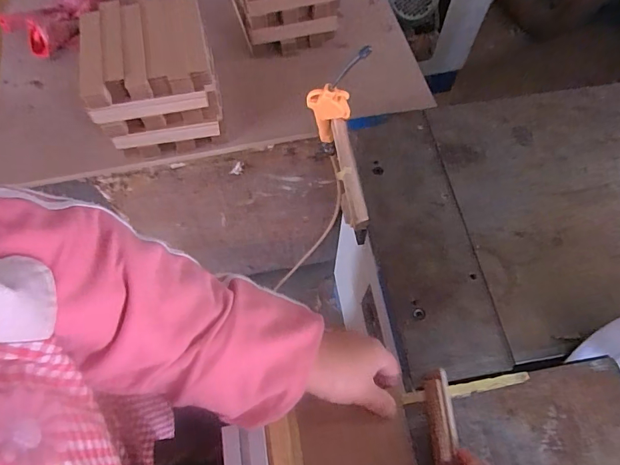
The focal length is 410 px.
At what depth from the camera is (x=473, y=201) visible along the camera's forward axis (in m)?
0.530

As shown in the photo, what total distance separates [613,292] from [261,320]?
420mm

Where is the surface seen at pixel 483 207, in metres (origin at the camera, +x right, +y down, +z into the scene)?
(0.221, -0.032, 0.527)

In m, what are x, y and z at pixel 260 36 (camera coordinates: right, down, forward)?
(-0.087, -0.344, 0.725)

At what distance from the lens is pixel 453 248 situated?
0.502 m

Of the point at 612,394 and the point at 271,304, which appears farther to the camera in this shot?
the point at 612,394

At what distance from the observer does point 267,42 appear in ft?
2.438

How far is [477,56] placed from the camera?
185.1 centimetres

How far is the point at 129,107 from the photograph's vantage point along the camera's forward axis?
0.566 metres

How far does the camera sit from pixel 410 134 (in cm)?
57.5

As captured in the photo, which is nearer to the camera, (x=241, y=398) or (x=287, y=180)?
(x=241, y=398)

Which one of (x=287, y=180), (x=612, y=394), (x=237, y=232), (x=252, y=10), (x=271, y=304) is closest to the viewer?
(x=271, y=304)

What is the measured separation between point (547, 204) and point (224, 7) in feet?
2.120

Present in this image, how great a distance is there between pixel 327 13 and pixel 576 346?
0.629 meters

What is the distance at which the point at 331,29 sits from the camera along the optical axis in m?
0.754

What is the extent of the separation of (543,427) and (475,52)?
1822 mm

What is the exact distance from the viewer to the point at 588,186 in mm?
539

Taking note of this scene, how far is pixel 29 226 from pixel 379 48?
0.716m

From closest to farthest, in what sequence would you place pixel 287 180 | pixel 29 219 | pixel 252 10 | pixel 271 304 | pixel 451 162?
pixel 29 219 < pixel 271 304 < pixel 451 162 < pixel 252 10 < pixel 287 180

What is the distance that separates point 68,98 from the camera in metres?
0.702

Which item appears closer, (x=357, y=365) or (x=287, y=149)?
(x=357, y=365)

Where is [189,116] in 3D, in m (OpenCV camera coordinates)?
(-0.178, -0.171, 0.611)

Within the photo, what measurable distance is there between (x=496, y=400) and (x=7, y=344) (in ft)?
1.404
